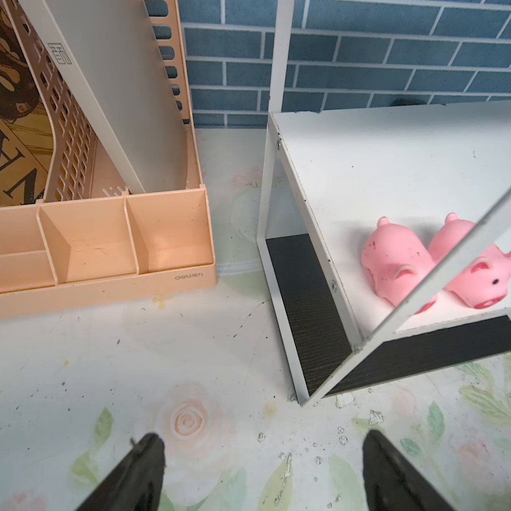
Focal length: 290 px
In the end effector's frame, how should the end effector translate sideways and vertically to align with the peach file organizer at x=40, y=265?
22.6cm left, 3.6cm down
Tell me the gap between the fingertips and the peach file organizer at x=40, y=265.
30.5cm
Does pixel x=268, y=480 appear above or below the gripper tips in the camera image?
below
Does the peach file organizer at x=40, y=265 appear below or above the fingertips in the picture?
above
